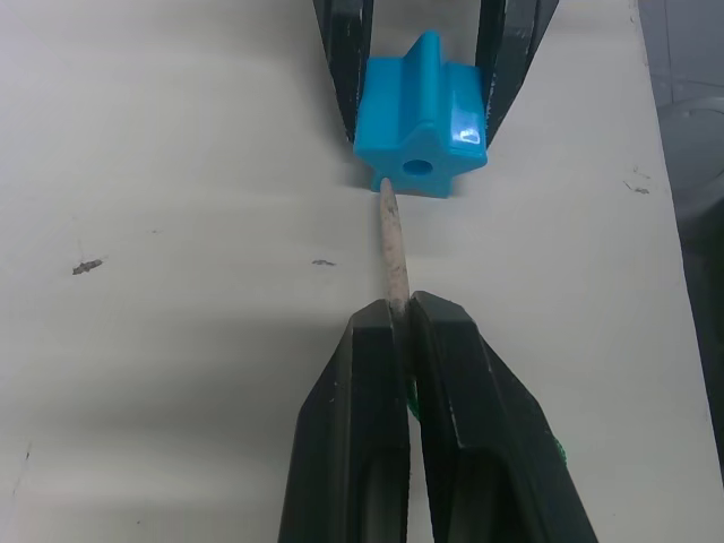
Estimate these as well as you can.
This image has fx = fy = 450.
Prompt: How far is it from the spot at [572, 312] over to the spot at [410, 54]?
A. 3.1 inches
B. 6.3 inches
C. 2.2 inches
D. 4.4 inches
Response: A

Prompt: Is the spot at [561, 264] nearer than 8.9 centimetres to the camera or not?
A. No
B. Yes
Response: A

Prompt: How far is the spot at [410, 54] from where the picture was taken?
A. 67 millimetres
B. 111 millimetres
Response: B

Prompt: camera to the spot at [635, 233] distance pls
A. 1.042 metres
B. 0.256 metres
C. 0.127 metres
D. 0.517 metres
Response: C

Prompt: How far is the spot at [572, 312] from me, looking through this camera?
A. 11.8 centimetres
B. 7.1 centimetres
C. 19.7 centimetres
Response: A

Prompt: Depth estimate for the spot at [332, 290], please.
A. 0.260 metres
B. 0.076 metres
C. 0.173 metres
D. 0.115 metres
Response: D

